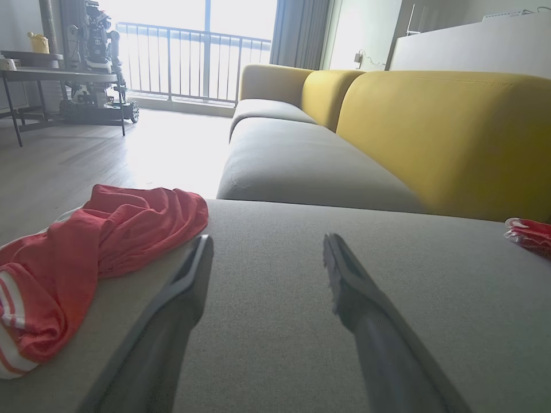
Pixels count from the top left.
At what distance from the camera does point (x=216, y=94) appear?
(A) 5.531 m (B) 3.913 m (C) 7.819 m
(B)

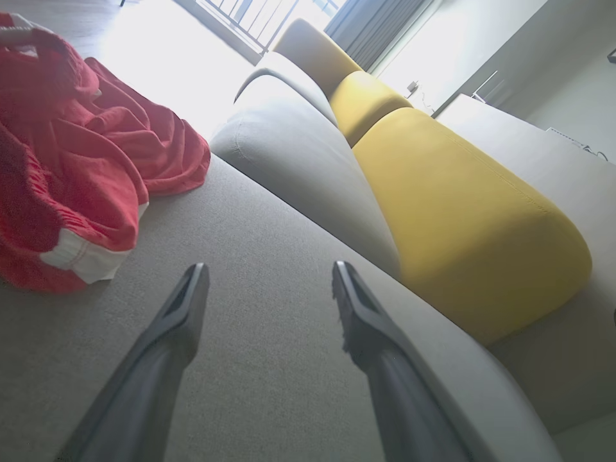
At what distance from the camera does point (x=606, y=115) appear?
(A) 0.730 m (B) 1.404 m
(B)

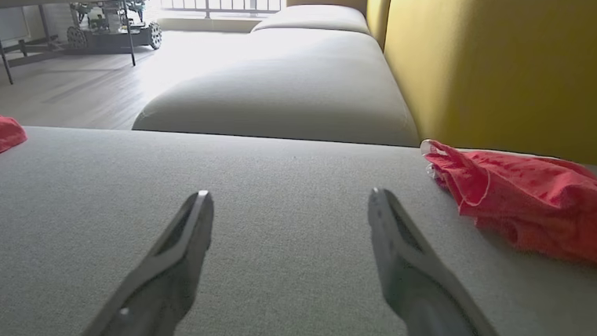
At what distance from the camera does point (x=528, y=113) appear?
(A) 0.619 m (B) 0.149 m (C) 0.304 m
(A)

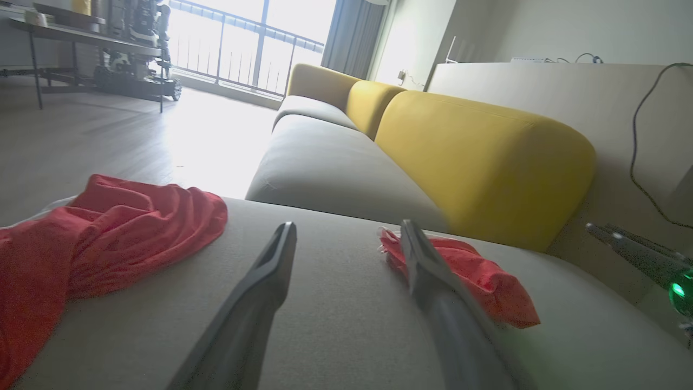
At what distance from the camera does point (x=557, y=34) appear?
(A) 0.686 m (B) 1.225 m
(B)

